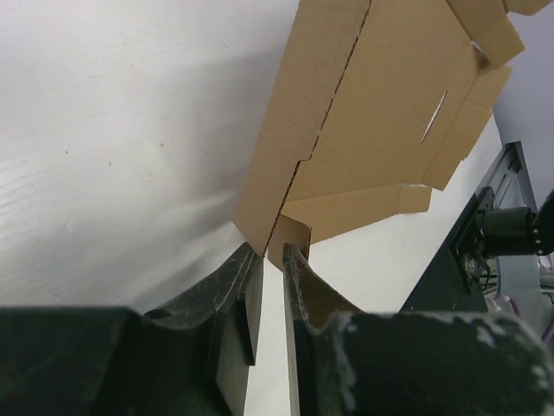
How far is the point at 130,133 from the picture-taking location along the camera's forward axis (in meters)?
0.170

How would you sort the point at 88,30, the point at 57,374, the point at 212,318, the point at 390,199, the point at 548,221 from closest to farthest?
1. the point at 57,374
2. the point at 212,318
3. the point at 88,30
4. the point at 390,199
5. the point at 548,221

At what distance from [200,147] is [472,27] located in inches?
8.87

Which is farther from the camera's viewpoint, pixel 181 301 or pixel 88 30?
pixel 88 30

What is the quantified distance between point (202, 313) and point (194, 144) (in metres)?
0.134

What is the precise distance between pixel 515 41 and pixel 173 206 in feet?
0.973

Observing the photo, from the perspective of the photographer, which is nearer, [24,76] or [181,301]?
[181,301]

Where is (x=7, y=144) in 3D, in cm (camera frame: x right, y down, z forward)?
(-10.6, -2.5, 13.7)

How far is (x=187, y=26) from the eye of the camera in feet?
0.662

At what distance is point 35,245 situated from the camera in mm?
138

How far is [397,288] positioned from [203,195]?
0.212 metres

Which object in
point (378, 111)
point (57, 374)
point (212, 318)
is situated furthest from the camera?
point (378, 111)

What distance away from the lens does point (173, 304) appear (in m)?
0.082

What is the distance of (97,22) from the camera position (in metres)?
0.167

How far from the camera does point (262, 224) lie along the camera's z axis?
14.1 cm

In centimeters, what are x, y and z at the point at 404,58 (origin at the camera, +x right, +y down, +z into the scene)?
(8.3, -9.7, 22.3)

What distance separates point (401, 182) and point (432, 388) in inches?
12.16

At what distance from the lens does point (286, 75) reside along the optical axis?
129 millimetres

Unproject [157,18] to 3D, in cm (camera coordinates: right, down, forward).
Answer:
(-6.5, -10.4, 18.9)

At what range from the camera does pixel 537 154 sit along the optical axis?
637 millimetres

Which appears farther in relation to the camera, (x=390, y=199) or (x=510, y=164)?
(x=510, y=164)

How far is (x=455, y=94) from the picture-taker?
30.0 centimetres

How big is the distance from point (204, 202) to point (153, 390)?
15.7 centimetres
